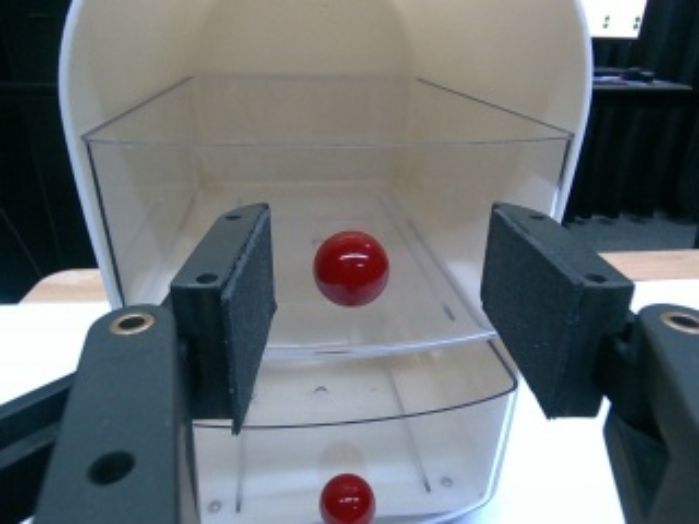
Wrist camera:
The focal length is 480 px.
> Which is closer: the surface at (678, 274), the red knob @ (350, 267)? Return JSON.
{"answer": "red knob @ (350, 267)"}
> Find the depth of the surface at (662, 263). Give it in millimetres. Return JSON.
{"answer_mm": 452}
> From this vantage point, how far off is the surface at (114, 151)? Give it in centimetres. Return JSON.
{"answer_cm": 11.7}
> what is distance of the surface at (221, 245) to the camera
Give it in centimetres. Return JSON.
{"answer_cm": 8.7}
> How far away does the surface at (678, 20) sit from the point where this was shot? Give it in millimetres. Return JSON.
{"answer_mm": 2146}
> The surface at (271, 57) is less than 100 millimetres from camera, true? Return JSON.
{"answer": false}
